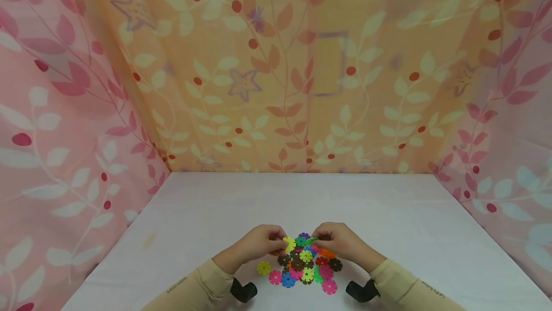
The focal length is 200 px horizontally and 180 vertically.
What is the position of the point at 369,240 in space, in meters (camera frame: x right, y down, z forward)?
(0.250, 0.254, 0.545)

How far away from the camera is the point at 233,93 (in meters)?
0.594

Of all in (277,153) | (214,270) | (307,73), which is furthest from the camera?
(277,153)

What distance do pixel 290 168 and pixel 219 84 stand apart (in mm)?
408

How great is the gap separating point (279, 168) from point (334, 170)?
0.210 metres

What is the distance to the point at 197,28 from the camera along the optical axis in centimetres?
49.5

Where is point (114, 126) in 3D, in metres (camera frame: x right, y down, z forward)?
(-0.443, -0.089, 0.551)

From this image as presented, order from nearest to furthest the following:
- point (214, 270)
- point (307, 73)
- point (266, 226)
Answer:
1. point (214, 270)
2. point (266, 226)
3. point (307, 73)

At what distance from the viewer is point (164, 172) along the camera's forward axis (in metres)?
0.775

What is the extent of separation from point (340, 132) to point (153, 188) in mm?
673

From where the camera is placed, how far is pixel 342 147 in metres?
0.709

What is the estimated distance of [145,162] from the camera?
2.159 feet

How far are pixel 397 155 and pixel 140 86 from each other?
862mm

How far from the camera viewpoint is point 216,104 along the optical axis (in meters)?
0.623

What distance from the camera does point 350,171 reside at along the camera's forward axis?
2.565ft

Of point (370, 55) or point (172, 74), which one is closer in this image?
point (370, 55)

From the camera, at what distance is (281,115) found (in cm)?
62.7

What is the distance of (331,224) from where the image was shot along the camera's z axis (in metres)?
0.432

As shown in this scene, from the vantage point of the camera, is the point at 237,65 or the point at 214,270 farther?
the point at 237,65

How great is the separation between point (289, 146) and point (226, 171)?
0.996 ft

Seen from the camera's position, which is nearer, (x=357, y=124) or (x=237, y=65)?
(x=237, y=65)

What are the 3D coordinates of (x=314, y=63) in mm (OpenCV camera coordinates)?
(100, -271, 536)

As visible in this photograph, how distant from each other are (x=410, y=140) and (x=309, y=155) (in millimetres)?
339
